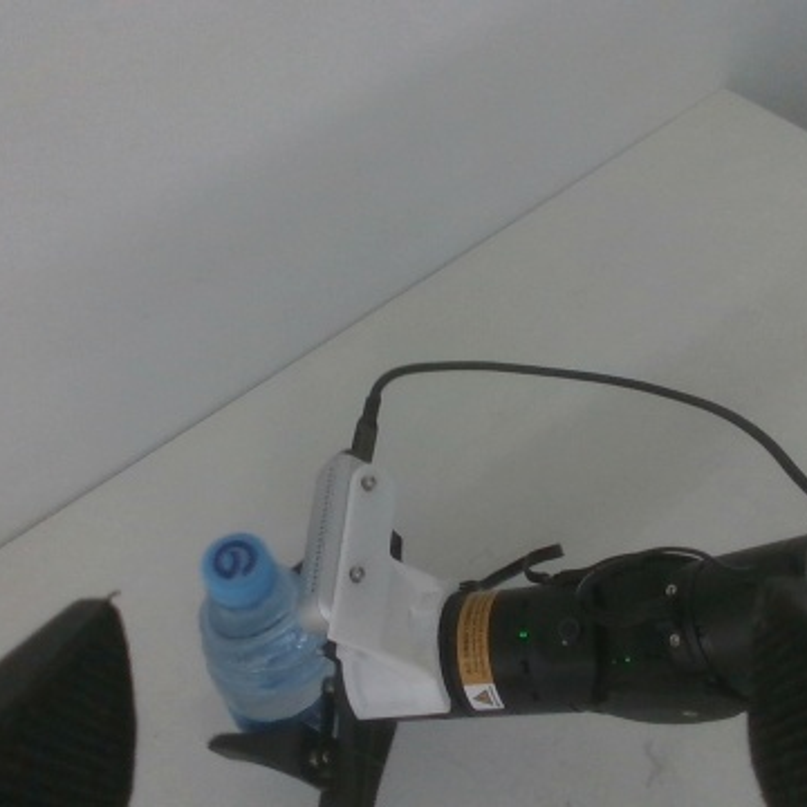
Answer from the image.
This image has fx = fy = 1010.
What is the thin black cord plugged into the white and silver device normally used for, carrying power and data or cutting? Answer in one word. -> Carrying
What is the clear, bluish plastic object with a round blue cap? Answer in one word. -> Bottle
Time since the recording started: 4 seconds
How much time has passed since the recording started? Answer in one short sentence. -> 4 seconds have passed since the recording started.
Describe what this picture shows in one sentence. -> A black robot arm with a white camera mount and a cable has its gripper at a blue-capped plastic water bottle on a white surface, with the dark fingers of another gripper at the edges of the view.
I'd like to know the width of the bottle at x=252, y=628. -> approximately 4.5 centimetres
